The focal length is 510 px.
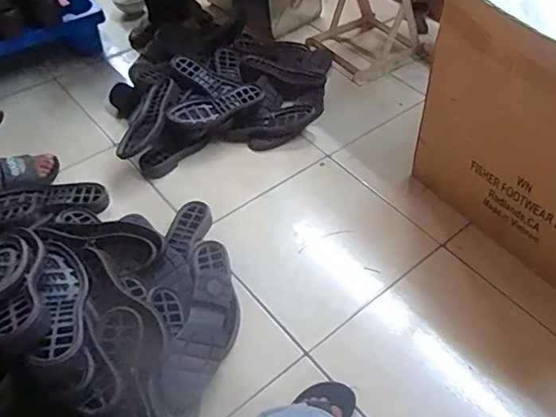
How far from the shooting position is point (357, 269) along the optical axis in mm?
1120

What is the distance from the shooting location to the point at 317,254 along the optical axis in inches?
45.51

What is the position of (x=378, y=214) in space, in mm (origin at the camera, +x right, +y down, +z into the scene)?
(250, 14, 1221)

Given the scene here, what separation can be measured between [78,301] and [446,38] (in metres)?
0.829

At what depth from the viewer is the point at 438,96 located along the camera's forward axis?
1.071 meters

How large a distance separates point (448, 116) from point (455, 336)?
0.466 meters

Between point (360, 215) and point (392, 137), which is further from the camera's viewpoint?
point (392, 137)

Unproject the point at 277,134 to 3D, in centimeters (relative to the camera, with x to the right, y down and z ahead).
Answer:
(0.6, -20.2, 140.6)

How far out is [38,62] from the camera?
65.60 inches

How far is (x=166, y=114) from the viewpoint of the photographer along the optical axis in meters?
1.352

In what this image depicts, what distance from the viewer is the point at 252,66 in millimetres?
1581

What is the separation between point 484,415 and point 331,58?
1201 mm

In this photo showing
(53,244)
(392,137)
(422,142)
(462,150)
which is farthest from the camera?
(392,137)

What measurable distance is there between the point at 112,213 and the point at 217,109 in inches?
14.85

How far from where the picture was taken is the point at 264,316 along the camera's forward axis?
1.036 metres

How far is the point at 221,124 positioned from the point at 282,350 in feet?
2.157

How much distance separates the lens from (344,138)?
1.426 m

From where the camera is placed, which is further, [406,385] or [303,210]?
[303,210]

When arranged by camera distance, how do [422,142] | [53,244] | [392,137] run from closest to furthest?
[53,244] → [422,142] → [392,137]

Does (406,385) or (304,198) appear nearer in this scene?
(406,385)

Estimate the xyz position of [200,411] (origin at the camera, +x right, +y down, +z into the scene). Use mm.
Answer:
(-128, 353, 911)

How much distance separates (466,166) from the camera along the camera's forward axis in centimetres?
107.5

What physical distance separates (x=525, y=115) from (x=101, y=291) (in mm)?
849
